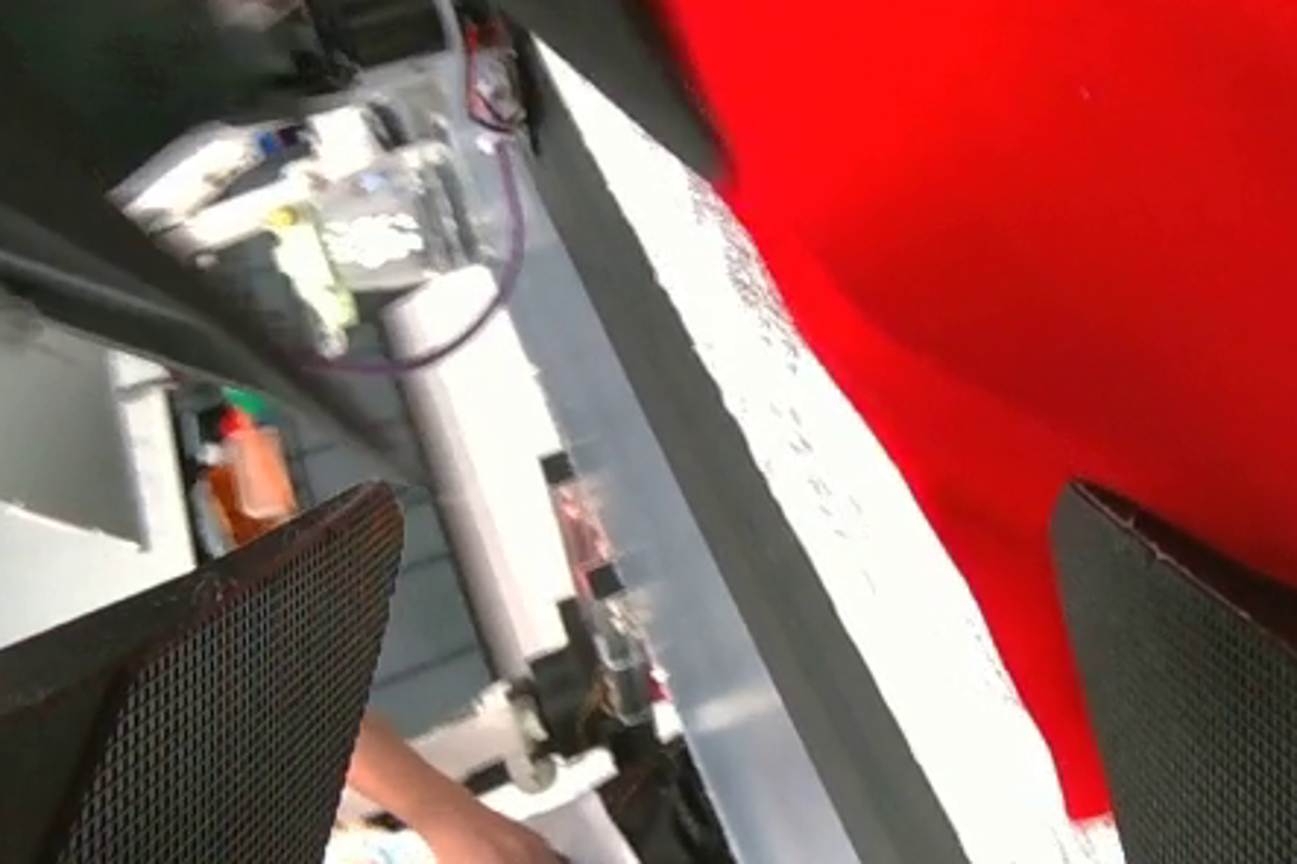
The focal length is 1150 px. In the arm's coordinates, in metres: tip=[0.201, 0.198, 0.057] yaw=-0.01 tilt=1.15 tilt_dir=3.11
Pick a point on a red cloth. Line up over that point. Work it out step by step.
Red cloth: pixel (1175, 19)
Going straight down, the gripper lands at: (981, 407)
Offset right in the picture ≈ 0.006 m
Offset up in the picture ≈ 0.063 m
Picture right, in the arm's axes = (cos(yaw), sin(yaw)) = (cos(-0.01), sin(-0.01)) = (1.000, -0.010)
Picture up, in the arm's axes = (-sin(yaw), cos(yaw)) = (0.010, 1.000)
Move = offset right * picture right + offset up * picture up = 0.006 * (1.000, -0.010) + 0.063 * (0.010, 1.000) = (0.007, 0.063) m
Goal = tip + move = (0.201, 0.198) + (0.007, 0.063) = (0.208, 0.261) m
Length of the move = sqrt(0.007^2 + 0.063^2) = 0.063 m
Lined up before moving (within 0.02 m)? 0.063 >= 0.02, so no
